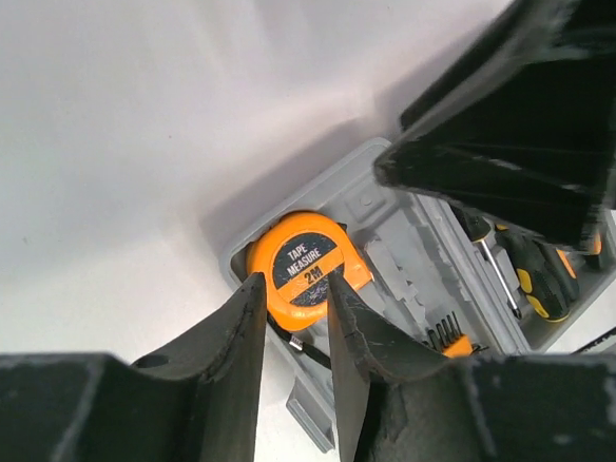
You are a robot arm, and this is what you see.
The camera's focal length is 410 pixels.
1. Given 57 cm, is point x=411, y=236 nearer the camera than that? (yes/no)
yes
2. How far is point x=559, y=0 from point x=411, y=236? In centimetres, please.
17.7 cm
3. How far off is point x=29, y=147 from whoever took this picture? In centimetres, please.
19.1 cm
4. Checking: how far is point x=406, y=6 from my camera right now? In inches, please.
10.0 in
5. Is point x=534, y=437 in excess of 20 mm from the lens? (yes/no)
yes
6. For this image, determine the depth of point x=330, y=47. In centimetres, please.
23.9 cm
